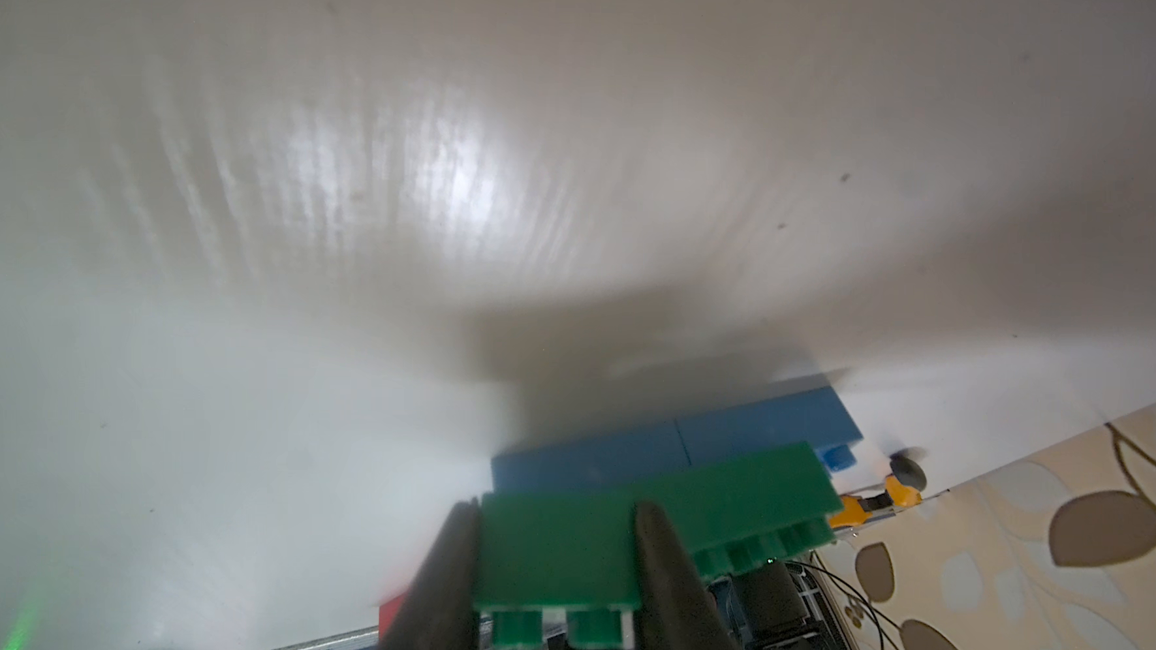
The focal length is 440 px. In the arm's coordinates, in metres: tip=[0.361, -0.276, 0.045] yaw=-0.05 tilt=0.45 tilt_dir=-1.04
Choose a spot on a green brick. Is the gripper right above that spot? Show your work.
Green brick: at (556, 549)
Where the gripper would land: (530, 399)
Error right in the image ≈ -0.003 m
Error up in the image ≈ 0.013 m (measured parallel to the ground, though from here the point appears below the landing spot)
Image right, in the arm's axes = (cos(yaw), sin(yaw)) = (cos(-0.05), sin(-0.05)) = (0.999, -0.050)
Image up, in the arm's axes = (-sin(yaw), cos(yaw)) = (0.050, 0.999)
Move = error right × image right + error up × image up = -0.003 × (0.999, -0.050) + 0.013 × (0.050, 0.999) = (-0.002, 0.013) m
Goal = tip + move = (0.361, -0.276) + (-0.002, 0.013) = (0.359, -0.263) m
Length of the move = √((-0.002)² + 0.013²) = 0.013 m
Lined up (within 0.02 m)? 0.013 < 0.02, so yes
